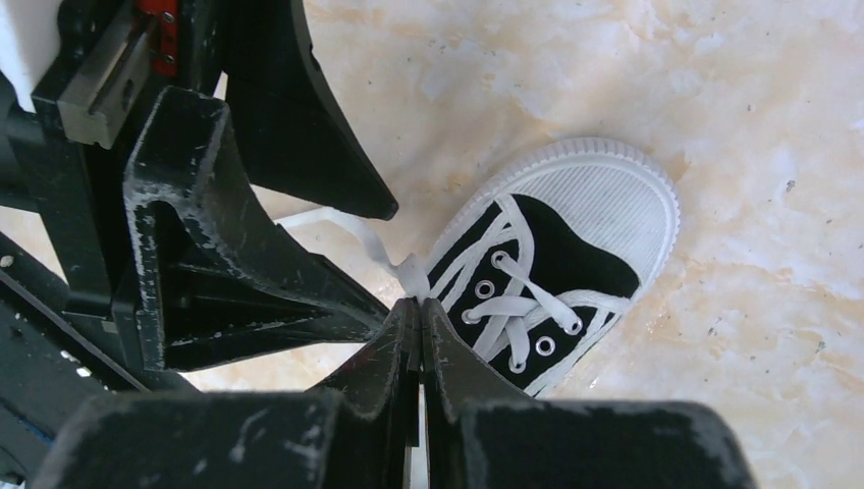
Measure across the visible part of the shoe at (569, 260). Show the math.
Physical size ≈ 8.7 cm
Endpoints: (488, 182), (624, 313)
Size in pixels = sqrt((624 - 488)^2 + (313 - 182)^2) = 189 px
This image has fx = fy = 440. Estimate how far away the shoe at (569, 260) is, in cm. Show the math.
Distance from the camera = focal length * physical size / size in pixels = 440 * 8.7 / 189 = 20.3 cm
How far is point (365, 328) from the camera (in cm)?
15.7
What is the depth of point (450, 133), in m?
0.247
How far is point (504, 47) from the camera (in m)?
0.238
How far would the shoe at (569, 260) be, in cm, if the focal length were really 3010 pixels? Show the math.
Distance from the camera = focal length * physical size / size in pixels = 3010 * 8.7 / 189 = 138.6 cm
